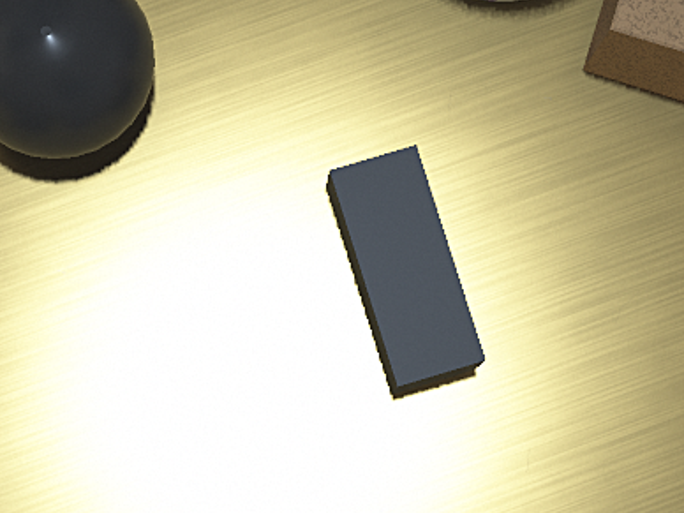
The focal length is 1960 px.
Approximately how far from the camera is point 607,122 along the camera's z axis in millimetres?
610

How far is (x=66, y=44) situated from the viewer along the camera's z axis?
21.45 inches

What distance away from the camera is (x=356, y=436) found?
0.59 m

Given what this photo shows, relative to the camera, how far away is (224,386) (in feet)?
1.93

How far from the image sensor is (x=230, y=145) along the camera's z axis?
0.60 metres
